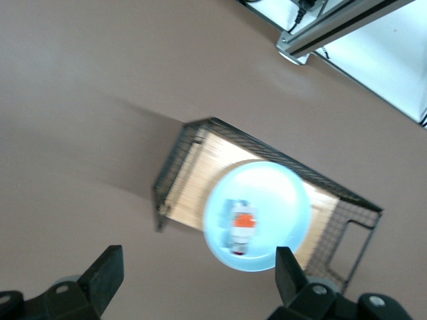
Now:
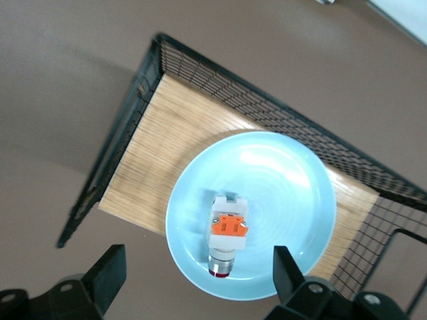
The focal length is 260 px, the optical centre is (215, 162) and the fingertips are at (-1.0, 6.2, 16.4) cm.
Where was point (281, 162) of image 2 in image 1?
[275, 180]
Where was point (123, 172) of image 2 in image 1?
[176, 189]
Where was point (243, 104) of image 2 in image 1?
[251, 146]
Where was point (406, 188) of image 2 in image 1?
[354, 195]
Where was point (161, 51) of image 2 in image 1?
[210, 123]
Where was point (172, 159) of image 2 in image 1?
[206, 180]
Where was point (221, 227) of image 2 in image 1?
[238, 222]
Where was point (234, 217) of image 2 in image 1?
[246, 215]
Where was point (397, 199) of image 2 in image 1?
[350, 200]
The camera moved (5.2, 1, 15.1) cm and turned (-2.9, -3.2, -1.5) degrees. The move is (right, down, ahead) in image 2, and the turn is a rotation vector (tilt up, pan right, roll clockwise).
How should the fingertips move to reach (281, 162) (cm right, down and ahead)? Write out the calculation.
Same point in image 1: (275, 180)
Lens distortion: small
Corrected for the turn = (275, 180) rotated by (2.9, 3.2, 1.5) degrees = (290, 169)
Disparity in x = 290 - 281 = 9 px, too small to triangulate
Depth: about 27.3 cm
Right of the camera = (x - centre x) * depth / focal length = (281 - 215) * 27.3 / 260 = 6.9 cm
Down from the camera = (y - centre y) * depth / focal length = (162 - 162) * 27.3 / 260 = 0.0 cm
From the fingertips = (right, down, depth) - fingertips = (6.9, 0.0, 27.3) - (-1.0, 6.2, 16.4) = (7.9, -6.2, 10.9) cm
If I closed now, would that point be between the fingertips? no
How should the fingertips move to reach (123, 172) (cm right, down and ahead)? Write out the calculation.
Same point in image 1: (176, 189)
Lens distortion: small
Corrected for the turn = (176, 189) rotated by (2.9, 3.2, 1.5) degrees = (190, 175)
Disparity in x = 190 - 123 = 67 px
Pixels from centre = 190 - 215 = -25 px
Depth = (focal length * move right - pixels from centre * move ahead) / disparity = (260 * 5.2 - (-25) * 15.1) / 67 = (1352 - (-377.5)) / 67 = 1729.5 / 67 = 25.8 cm
Right of the camera = (x - centre x) * depth / focal length = (123 - 215) * 25.8 / 260 = -9.1 cm
Down from the camera = (y - centre y) * depth / focal length = (172 - 162) * 25.8 / 260 = 1.0 cm
From the fingertips = (right, down, depth) - fingertips = (-9.1, 1.0, 25.8) - (-1.0, 6.2, 16.4) = (-8.1, -5.2, 9.4) cm
If I closed now, would that point be between the fingertips? no
